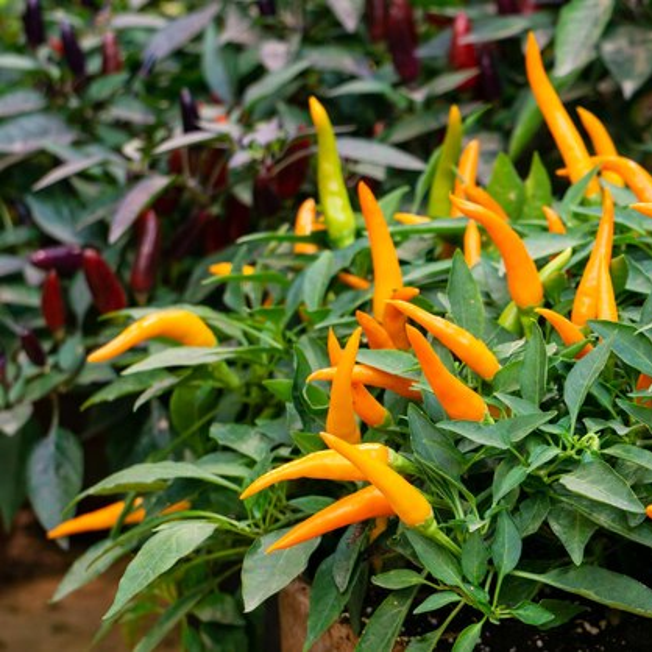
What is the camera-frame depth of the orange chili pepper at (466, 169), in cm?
77.8
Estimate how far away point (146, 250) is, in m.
0.920
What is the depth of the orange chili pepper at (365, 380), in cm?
65.8
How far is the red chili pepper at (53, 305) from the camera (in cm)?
91.2
